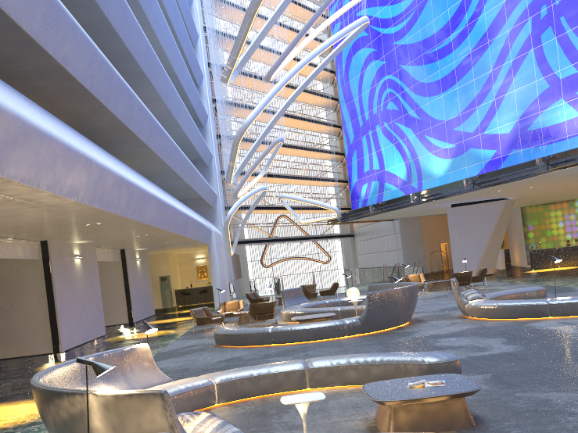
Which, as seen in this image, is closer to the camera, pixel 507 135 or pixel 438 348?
pixel 438 348

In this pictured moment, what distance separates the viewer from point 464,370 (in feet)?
33.4

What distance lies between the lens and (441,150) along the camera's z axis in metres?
35.9

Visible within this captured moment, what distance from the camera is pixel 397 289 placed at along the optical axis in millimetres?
16534

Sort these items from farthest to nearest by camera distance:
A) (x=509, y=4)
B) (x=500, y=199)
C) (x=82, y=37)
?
(x=500, y=199) → (x=509, y=4) → (x=82, y=37)

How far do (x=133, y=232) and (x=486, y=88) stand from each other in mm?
18097

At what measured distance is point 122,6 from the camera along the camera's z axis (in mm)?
18663

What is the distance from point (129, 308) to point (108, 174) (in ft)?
60.1

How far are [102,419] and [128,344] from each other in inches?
621

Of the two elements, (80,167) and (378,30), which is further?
(378,30)

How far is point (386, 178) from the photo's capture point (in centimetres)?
4188

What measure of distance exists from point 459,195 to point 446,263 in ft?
56.6

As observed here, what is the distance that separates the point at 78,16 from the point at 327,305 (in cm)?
1231

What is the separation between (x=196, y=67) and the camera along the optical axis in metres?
42.0

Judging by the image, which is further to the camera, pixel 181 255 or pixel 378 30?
pixel 181 255

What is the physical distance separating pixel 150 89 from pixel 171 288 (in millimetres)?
19449

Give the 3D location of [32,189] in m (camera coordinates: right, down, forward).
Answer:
(-3.93, -0.41, 10.60)

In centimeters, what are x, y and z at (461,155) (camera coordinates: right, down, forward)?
(837, -296, 3428)

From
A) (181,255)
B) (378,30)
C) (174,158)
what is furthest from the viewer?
(181,255)

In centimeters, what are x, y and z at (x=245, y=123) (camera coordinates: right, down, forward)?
(-178, -381, 2902)

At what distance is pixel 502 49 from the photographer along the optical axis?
30715mm

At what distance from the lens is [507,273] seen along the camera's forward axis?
37.1 meters

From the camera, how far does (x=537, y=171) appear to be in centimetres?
2665
